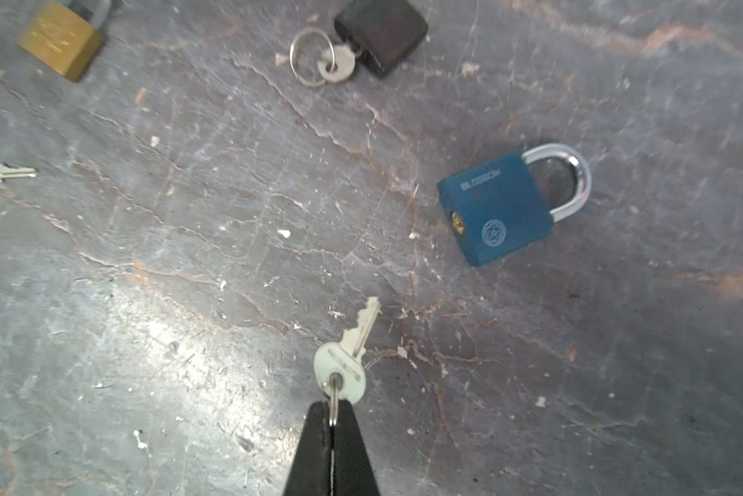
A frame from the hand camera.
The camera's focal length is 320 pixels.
Given a 2 centimetres finger opening, is the blue padlock at (498,208) narrow enough? Answer yes or no. Answer: no
If the robot picked up the blue padlock at (498,208), would it need to carry it left or right to reach the black padlock at (381,24)? Answer: left
In the image, should the black padlock at (381,24) move up or down to reach the blue padlock at (498,208)? Answer: down
